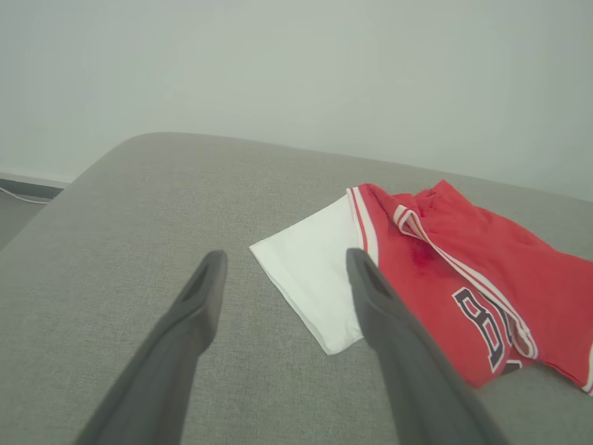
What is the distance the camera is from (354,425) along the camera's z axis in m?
0.214

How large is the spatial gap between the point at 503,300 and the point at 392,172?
0.290 metres

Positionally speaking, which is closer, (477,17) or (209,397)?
(209,397)

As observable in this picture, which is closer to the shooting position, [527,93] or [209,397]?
[209,397]

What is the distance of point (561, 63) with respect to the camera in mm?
584

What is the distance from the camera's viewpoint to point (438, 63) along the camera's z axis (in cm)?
60.1

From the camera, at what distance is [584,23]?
1.787 feet

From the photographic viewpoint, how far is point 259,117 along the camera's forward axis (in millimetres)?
690

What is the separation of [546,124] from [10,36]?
1147mm

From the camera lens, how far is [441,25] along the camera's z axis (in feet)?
1.856

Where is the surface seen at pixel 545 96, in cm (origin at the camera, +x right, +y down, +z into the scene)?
(50.1, -25.4, 61.9)

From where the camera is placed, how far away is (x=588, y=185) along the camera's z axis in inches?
28.34

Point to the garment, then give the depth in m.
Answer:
(483, 303), 0.259 m

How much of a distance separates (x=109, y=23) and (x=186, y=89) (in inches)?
7.20

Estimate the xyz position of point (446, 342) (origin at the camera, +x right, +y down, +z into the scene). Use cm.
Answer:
(11.0, 8.8, 22.2)

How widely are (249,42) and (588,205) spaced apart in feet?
2.288

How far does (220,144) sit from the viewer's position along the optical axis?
1.632ft

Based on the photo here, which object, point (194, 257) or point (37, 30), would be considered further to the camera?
point (37, 30)
